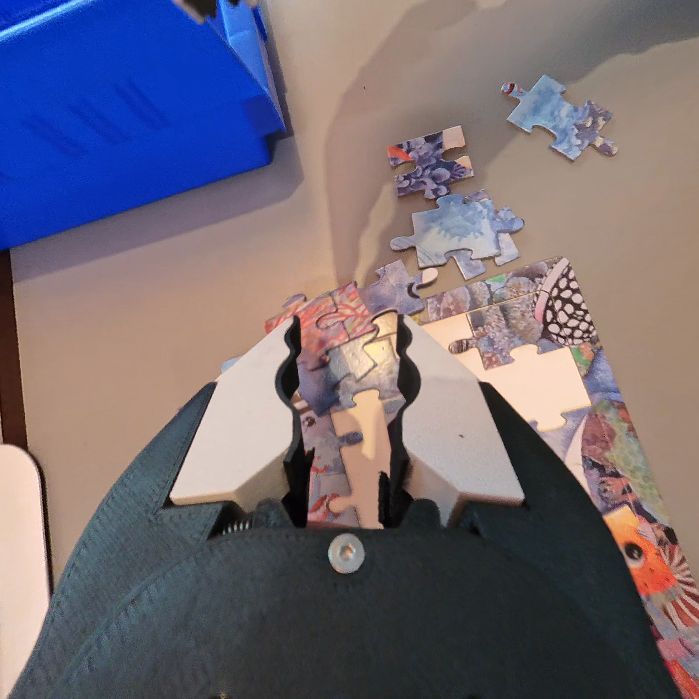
Input: Say the depth of the plain grey table located at (190, 340). No need to be exact.
Output: 19 centimetres
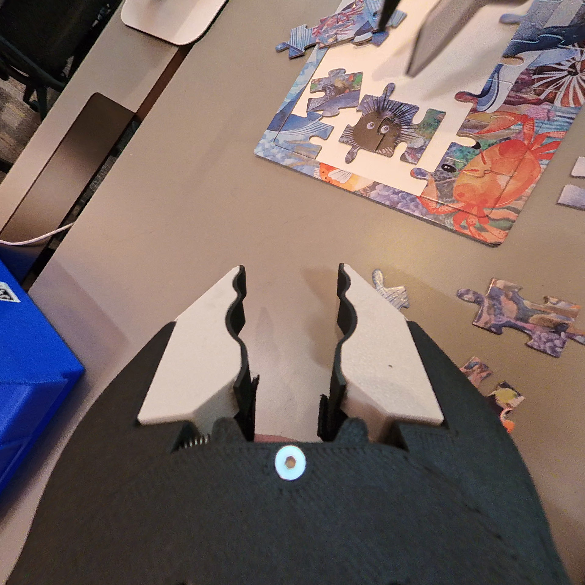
Input: Say the depth of the grey table located at (189, 205). No need to be exact.
Output: 25 centimetres
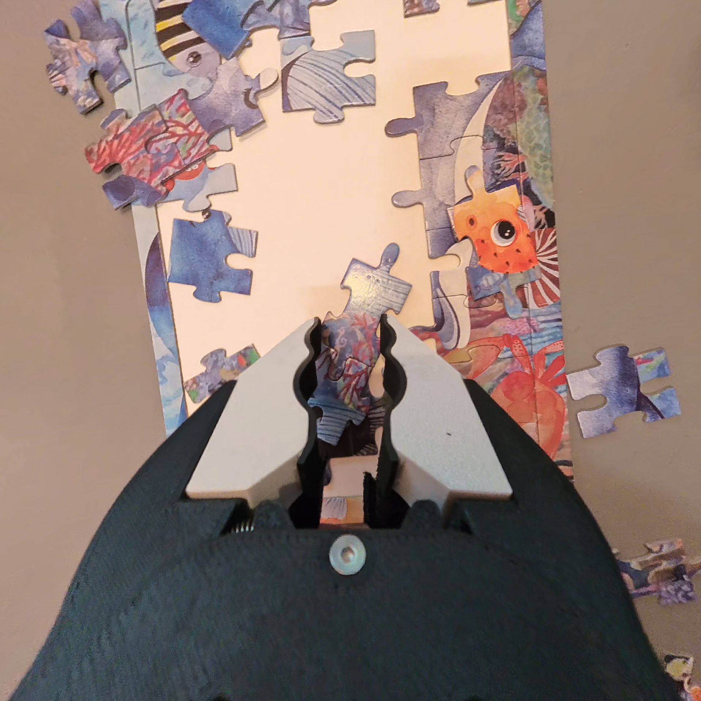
Input: Say the depth of the puzzle tray located at (326, 182). No need to be exact.
Output: 15 centimetres
